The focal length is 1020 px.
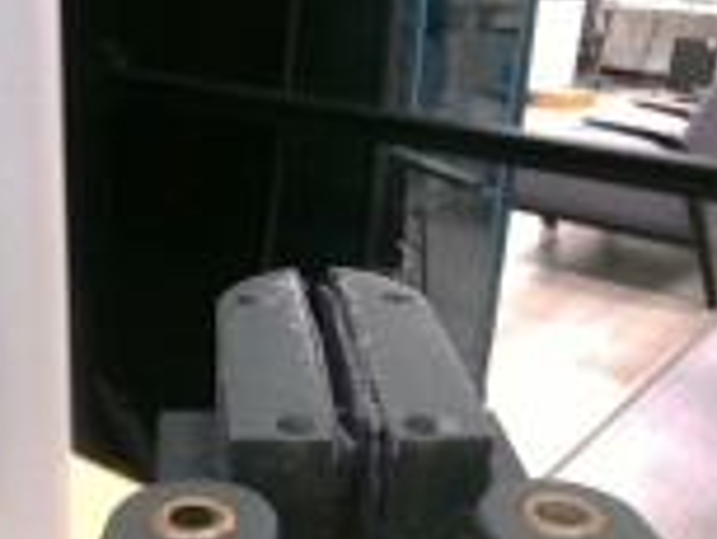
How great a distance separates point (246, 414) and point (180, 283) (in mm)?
1517

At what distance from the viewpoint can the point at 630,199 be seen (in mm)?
3137

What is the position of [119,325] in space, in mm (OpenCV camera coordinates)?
(-395, 93, 1647)

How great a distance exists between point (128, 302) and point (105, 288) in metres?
0.079

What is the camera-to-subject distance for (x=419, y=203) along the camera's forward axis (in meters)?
1.847

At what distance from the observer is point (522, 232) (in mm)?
3872

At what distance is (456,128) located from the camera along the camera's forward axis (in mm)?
1187

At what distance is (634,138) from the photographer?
3.109m

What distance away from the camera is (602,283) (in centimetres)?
336.0

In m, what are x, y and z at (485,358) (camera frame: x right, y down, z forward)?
(0.276, 0.202, 2.308)

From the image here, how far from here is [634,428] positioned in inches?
92.17

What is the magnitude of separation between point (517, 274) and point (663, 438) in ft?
3.752

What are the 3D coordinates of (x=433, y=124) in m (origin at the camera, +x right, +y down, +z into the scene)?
(0.083, -0.166, 1.200)

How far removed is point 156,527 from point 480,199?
2045mm

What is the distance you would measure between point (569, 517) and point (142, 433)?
1624 mm

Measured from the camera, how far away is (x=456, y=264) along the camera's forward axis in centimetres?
210.5

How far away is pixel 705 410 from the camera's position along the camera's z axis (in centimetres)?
246.1

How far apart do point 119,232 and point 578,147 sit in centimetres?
77.1
